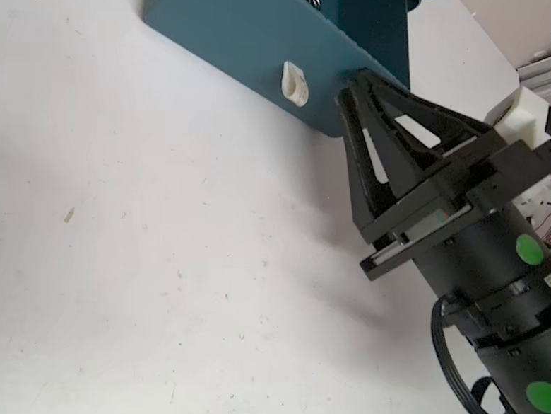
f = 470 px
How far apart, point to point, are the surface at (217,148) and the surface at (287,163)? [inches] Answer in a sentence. In the real scene, the surface at (217,148) and the surface at (287,163) are separated by 2.7 inches, point to point.
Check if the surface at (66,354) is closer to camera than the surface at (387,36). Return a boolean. True
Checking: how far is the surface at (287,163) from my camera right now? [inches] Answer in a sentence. From the viewpoint of this photo, the surface at (287,163) is 13.7 inches away.
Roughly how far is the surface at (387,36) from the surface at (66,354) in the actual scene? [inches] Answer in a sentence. The distance from the surface at (387,36) to the surface at (66,354) is 12.0 inches.
